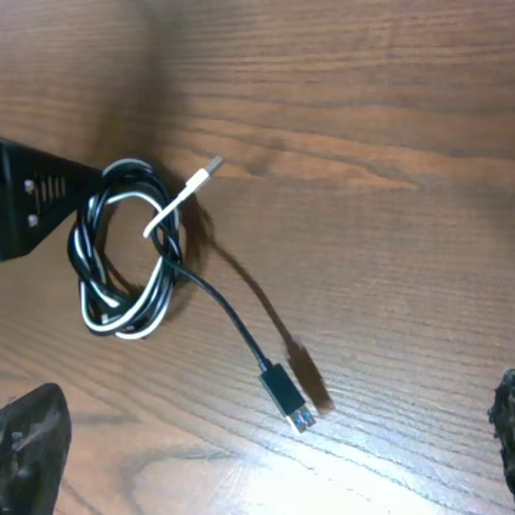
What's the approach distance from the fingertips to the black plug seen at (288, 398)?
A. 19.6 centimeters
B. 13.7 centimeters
B.

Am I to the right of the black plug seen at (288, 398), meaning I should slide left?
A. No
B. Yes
A.

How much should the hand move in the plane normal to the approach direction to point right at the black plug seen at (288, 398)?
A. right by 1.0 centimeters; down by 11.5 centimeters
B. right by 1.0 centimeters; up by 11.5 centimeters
A.

